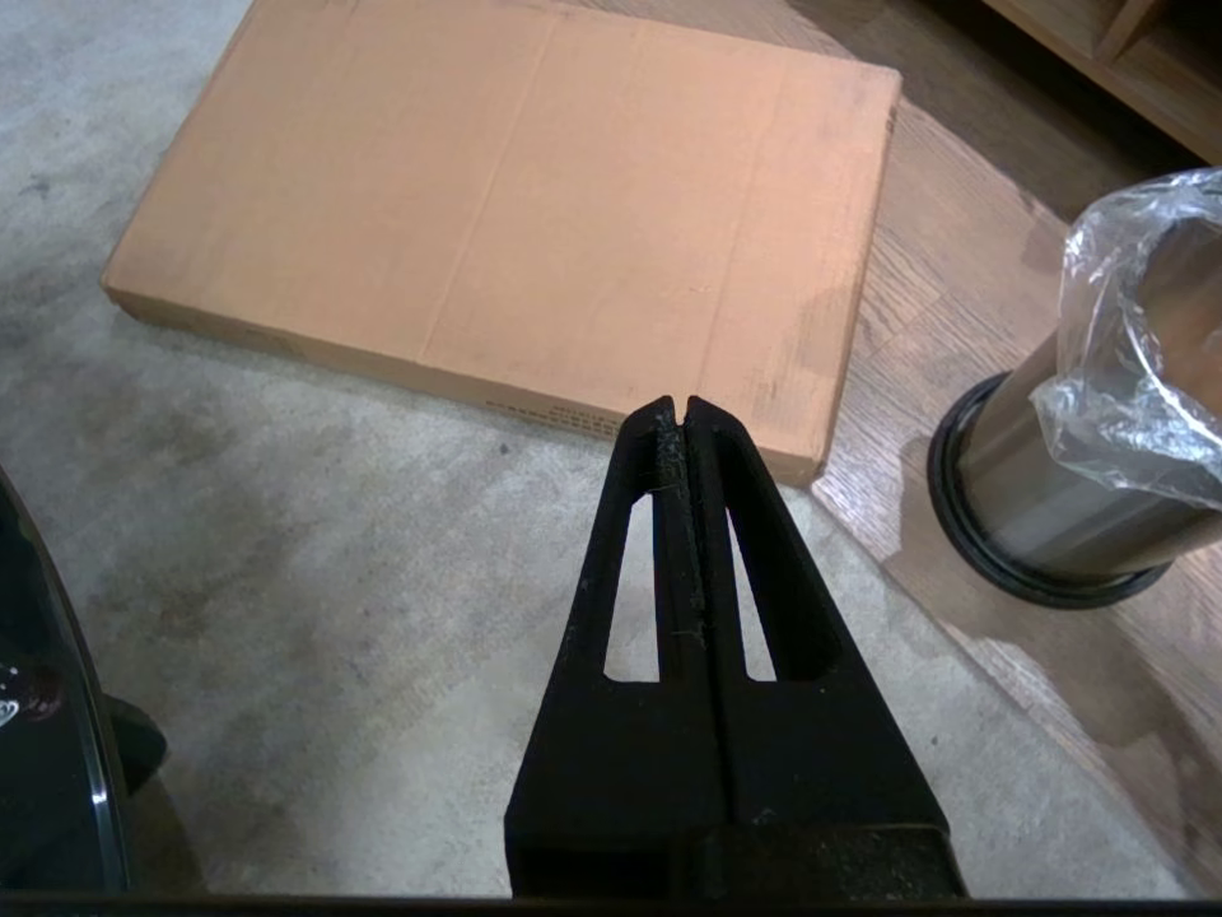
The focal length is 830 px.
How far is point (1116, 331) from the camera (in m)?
0.483
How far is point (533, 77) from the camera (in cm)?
87.2
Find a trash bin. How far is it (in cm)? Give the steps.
Location: (1194, 269)
Edge pixels: (1158, 179), (1197, 546)
Apparent span = √((1197 − 1158)² + (546 − 179)²) = 369 px
Physical span ≈ 25.2 cm
Depth = focal length × physical span ÷ apparent span = 830 × 25.2 ÷ 369 = 56.7 cm
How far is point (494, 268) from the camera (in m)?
0.785
